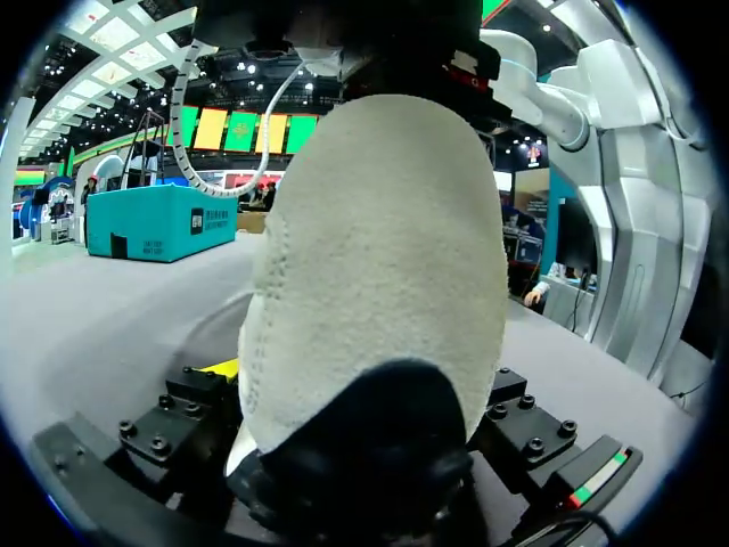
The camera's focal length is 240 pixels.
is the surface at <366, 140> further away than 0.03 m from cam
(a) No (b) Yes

b

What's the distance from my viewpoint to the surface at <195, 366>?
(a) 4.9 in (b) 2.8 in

a

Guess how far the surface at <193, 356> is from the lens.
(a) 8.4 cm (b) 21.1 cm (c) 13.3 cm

c

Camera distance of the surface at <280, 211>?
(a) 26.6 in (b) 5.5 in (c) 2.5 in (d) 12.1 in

c

